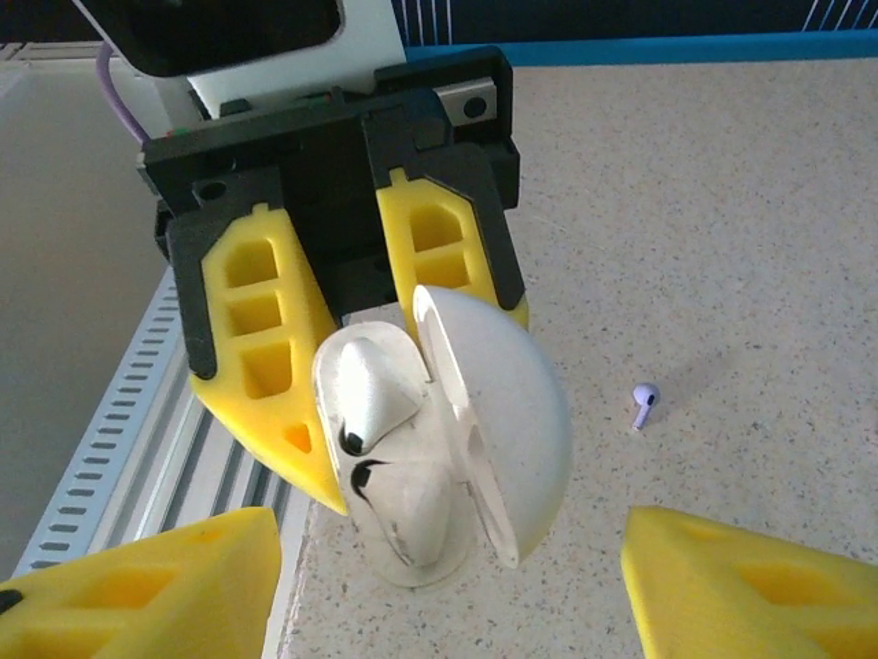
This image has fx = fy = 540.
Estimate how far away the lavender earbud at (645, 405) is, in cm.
35.1
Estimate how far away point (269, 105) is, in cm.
13.7
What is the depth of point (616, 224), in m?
0.459
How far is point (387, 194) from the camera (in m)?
0.114
